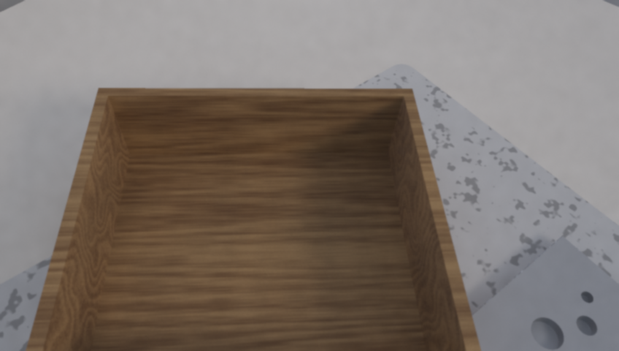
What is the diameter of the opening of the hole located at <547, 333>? 17 mm
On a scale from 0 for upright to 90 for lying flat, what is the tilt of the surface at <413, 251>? 0 degrees
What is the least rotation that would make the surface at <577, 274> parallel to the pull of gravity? 90 degrees
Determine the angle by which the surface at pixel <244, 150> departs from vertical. 3 degrees
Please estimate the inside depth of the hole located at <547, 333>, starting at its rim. 6 mm
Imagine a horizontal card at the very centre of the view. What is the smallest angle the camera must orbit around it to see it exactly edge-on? 54 degrees
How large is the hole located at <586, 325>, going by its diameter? 11 mm
